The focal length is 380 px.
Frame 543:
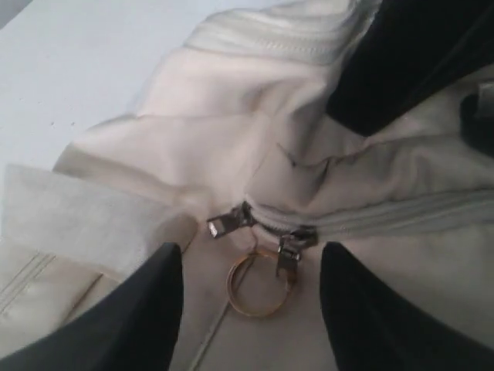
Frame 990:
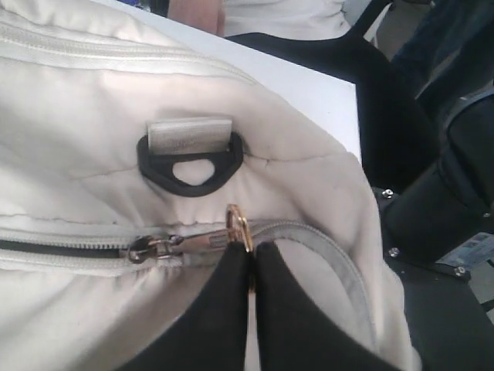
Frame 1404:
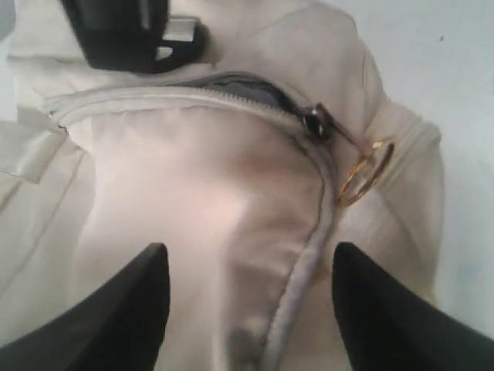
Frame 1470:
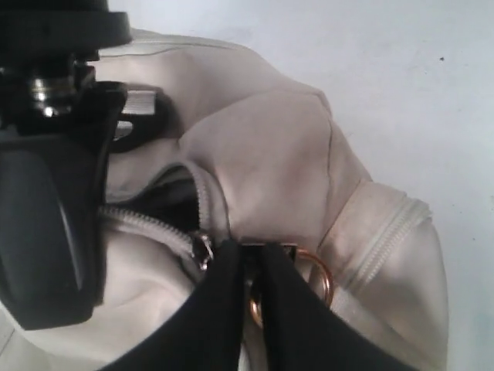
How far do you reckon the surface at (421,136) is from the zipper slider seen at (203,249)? 10.5 inches
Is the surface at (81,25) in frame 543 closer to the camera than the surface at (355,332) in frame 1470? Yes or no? no
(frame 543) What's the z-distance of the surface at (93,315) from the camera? 3.1 inches
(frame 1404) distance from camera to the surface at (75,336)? 2.7 inches
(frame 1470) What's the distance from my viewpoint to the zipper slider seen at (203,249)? 4.9 inches
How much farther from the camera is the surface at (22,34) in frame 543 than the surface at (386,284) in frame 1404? 16.5 inches
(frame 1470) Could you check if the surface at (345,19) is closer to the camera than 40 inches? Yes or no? yes
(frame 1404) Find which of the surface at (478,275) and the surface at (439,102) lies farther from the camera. the surface at (439,102)
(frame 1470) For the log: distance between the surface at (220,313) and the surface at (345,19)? 17.1 inches
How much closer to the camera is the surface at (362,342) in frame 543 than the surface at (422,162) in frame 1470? 9.1 inches
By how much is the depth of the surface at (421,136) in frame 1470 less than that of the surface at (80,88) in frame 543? 3.1 inches
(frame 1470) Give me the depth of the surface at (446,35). 15.1 inches
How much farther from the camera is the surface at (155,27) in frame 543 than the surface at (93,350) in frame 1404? 15.0 inches
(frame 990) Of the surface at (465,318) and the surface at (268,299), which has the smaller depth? the surface at (268,299)
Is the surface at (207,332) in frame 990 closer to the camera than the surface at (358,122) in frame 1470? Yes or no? yes
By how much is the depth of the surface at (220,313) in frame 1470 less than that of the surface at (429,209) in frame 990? 10.3 inches
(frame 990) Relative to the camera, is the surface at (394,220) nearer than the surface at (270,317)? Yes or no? no
